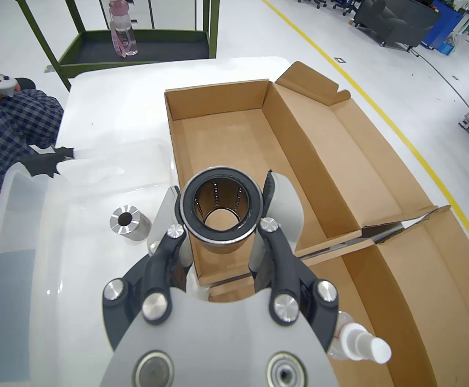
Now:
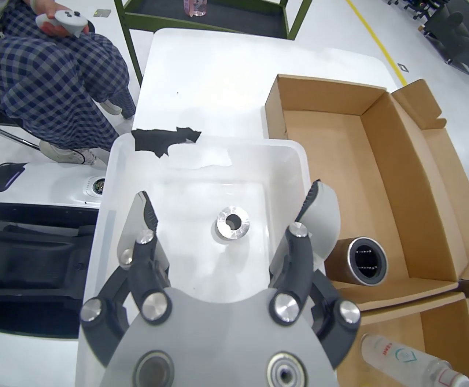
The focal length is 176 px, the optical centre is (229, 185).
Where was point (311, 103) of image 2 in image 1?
[210, 107]
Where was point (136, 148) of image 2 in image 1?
[31, 174]
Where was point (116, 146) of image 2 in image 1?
[9, 176]
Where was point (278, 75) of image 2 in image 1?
[165, 91]
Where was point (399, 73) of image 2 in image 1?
[337, 65]
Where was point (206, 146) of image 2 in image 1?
[84, 158]
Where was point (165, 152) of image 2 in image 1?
[55, 172]
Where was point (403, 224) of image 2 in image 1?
[309, 190]
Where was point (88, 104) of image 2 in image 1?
[26, 151]
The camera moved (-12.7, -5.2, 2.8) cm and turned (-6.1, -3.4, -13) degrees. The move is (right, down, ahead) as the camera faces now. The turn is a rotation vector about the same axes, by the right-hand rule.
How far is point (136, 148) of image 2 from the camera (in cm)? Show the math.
Match in image 1: (31, 174)
Lens distortion: too large to triangulate
Depth by eye ≈ 18.6 cm
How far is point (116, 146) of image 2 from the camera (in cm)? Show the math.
Match in image 1: (9, 176)
Lens distortion: too large to triangulate
Depth by eye ≈ 16.5 cm
